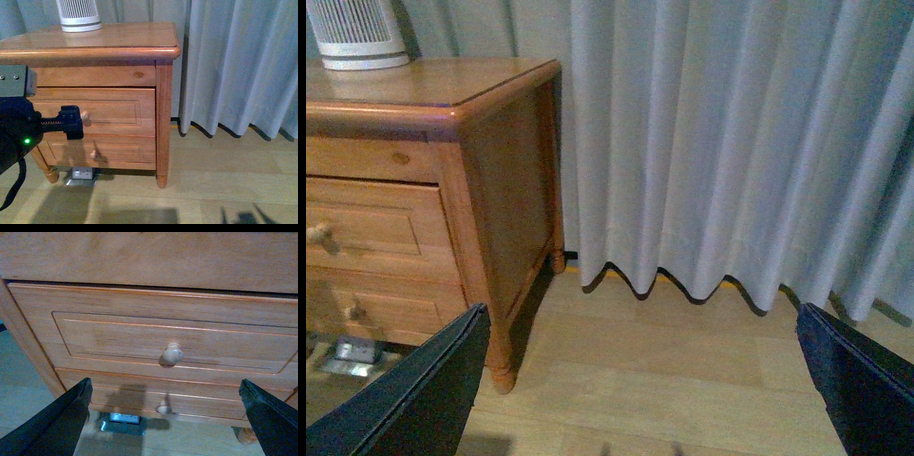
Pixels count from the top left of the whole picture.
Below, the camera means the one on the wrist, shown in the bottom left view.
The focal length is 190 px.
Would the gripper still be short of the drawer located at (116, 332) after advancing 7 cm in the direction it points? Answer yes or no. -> yes
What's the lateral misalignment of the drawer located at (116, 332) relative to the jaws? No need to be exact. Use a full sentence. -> The horizontal offset in the image from the tool tip to the drawer located at (116, 332) is 5 cm to the left.
